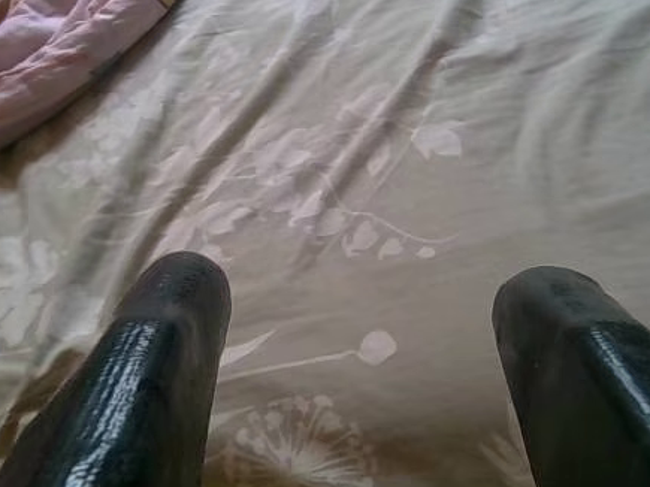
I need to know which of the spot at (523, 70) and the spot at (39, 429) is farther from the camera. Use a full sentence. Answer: Of the spot at (523, 70) and the spot at (39, 429), the more distant from the viewpoint is the spot at (523, 70).
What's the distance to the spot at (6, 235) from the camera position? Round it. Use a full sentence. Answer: The z-distance from the camera to the spot at (6, 235) is 0.47 m.
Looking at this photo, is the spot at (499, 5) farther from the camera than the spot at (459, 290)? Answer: yes
